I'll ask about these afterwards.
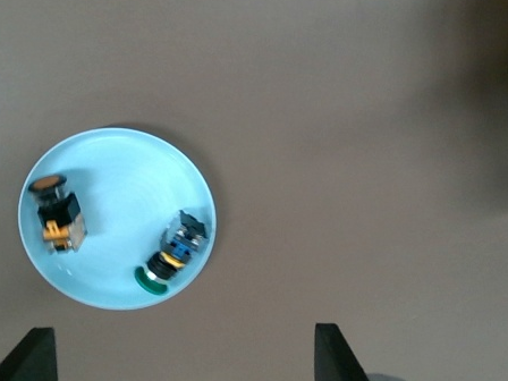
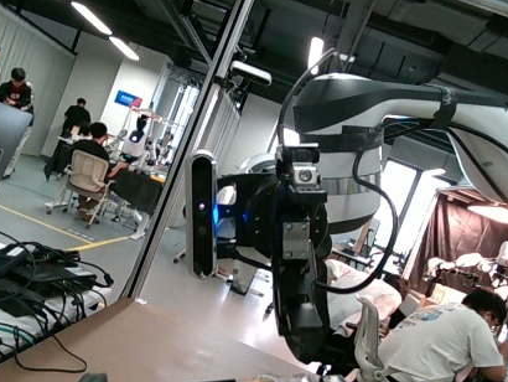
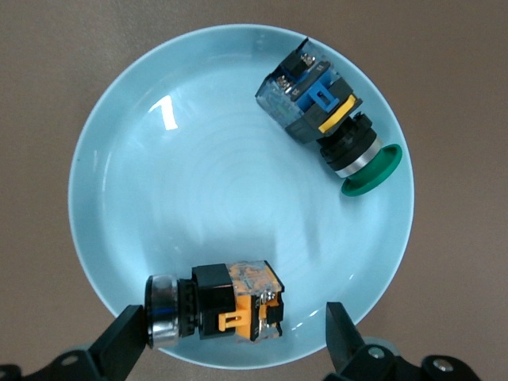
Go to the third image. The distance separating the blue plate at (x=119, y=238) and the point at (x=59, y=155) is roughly 2 in.
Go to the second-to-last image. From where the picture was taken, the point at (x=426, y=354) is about 92 in away.
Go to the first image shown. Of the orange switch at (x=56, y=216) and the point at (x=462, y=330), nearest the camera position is the orange switch at (x=56, y=216).
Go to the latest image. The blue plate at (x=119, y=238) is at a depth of 7 in.
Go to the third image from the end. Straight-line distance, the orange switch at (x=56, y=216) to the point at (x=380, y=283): 13 in.
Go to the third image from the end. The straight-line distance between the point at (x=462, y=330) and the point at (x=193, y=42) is 17 in.
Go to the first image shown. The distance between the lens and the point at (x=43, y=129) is 15 in.
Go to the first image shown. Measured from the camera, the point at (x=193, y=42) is 15 in away.
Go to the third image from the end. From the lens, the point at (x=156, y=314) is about 18 in away.
